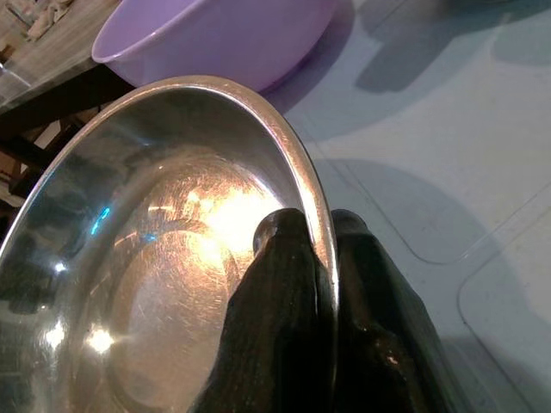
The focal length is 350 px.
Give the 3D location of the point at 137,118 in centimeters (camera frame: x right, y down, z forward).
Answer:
(-5.8, -3.4, 14.7)

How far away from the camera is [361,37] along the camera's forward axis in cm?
17.9

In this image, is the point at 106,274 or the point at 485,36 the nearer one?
the point at 485,36

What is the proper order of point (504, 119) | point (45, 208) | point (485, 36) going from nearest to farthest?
1. point (504, 119)
2. point (485, 36)
3. point (45, 208)

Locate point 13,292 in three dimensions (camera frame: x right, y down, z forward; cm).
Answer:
(-11.8, 4.2, 15.7)

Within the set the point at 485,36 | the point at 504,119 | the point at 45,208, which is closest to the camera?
the point at 504,119

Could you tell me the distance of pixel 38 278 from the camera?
6.52 inches

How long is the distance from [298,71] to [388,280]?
143 millimetres

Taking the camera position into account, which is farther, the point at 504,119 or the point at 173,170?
the point at 173,170

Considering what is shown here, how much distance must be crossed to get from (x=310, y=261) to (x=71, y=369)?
14.4 cm

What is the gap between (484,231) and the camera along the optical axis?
10.3cm

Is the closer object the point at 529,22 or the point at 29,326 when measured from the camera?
the point at 529,22

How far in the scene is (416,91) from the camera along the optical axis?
14.3cm

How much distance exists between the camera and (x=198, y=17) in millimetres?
129

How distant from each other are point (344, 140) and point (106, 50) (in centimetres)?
12.7

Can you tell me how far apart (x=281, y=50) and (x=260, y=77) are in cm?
1.7

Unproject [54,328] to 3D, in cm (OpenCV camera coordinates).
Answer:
(-10.3, 6.0, 16.3)

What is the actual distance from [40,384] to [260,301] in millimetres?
147

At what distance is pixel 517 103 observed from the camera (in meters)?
0.117

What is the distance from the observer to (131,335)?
147 millimetres

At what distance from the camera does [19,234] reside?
6.36 inches

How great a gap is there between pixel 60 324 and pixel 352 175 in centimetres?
15.0

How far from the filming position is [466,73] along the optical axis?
0.440 ft
